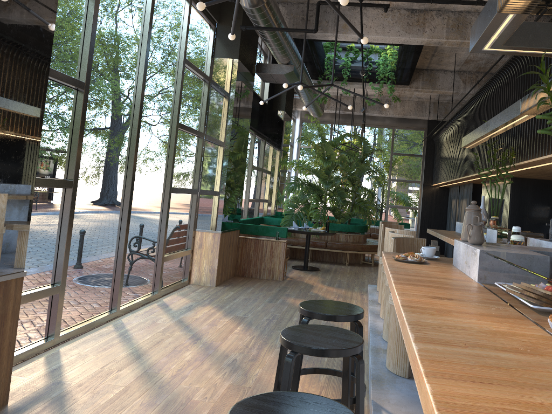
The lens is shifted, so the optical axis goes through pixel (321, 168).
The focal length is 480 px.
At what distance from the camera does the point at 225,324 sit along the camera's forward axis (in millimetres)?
4911

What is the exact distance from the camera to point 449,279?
7.28ft

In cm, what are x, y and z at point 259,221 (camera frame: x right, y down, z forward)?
(-134, 113, 1026)

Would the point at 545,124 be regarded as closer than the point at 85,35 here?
No

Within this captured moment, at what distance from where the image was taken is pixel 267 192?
35.5 ft

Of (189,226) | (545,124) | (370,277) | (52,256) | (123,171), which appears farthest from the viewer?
(370,277)

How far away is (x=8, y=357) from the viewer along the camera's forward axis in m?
2.81

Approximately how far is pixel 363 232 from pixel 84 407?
820 cm

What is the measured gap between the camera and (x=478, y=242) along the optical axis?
249cm

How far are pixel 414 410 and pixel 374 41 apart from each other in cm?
603

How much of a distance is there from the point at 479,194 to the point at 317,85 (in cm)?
676

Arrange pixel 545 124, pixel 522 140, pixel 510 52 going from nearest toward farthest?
pixel 510 52
pixel 545 124
pixel 522 140

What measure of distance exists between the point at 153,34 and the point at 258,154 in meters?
5.52

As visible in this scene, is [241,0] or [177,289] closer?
[241,0]

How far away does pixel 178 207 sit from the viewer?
6317mm

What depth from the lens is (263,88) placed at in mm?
10236

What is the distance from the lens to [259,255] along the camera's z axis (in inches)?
304

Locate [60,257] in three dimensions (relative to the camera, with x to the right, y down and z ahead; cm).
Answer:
(-211, 72, 388)

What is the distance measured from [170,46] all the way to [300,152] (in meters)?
9.59

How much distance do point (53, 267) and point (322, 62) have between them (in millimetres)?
6976

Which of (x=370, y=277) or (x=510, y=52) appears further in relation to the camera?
(x=370, y=277)

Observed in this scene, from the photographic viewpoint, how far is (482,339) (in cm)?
122

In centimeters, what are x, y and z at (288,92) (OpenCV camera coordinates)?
(-78, -176, 1114)
